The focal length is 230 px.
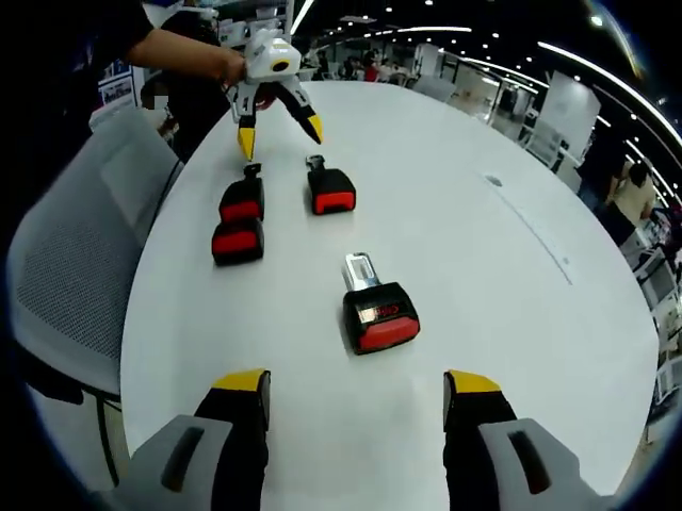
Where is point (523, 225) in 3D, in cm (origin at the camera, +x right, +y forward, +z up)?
(30.3, 30.2, 6.6)

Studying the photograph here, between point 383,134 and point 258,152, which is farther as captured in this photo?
point 383,134

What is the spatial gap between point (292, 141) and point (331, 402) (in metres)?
0.455

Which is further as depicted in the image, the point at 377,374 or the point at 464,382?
the point at 377,374

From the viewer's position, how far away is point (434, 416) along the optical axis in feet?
0.446

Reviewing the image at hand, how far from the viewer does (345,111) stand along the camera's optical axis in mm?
592

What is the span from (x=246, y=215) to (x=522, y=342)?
0.331 metres

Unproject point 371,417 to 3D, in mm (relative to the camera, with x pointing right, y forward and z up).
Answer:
(16, 136, -112)

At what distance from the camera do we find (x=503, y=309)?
199 mm

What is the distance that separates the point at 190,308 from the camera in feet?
0.569

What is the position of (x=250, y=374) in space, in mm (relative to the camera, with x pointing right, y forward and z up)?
(-45, 88, -51)

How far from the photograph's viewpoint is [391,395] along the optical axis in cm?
14.7

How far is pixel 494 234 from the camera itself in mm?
273

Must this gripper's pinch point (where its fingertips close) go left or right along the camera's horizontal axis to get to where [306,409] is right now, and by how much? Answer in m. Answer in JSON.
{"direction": "left", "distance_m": 0.035}

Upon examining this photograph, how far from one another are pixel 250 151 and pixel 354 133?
273 mm

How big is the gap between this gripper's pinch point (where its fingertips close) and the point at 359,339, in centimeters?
3.0

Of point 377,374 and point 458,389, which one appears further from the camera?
point 377,374

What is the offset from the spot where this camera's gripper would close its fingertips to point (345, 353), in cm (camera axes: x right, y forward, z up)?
(-0.7, 4.1, -0.9)

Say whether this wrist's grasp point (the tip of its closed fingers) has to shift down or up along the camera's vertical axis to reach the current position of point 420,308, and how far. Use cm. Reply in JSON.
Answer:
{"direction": "up", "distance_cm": 2.1}

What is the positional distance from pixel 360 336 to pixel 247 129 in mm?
301

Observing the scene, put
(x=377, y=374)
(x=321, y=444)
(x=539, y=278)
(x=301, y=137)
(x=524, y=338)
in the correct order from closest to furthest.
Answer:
1. (x=321, y=444)
2. (x=377, y=374)
3. (x=524, y=338)
4. (x=539, y=278)
5. (x=301, y=137)

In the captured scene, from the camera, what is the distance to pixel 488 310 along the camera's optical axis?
19.7 cm

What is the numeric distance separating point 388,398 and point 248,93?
0.407 meters

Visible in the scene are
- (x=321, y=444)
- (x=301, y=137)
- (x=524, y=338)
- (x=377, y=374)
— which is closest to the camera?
(x=321, y=444)

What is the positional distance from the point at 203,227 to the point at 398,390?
0.910 feet

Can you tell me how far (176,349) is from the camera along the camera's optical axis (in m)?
0.147

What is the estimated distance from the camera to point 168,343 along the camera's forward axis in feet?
0.486
